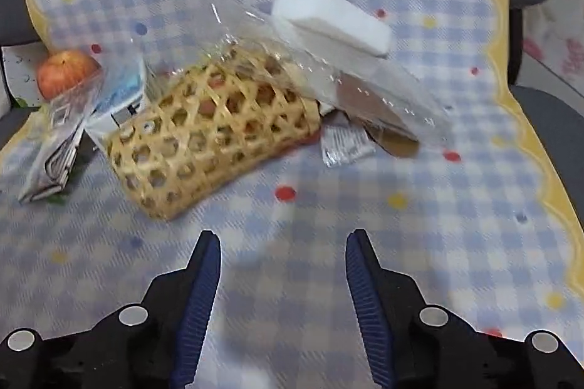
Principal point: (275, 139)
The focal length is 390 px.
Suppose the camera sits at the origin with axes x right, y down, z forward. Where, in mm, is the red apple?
[-258, -94, 406]
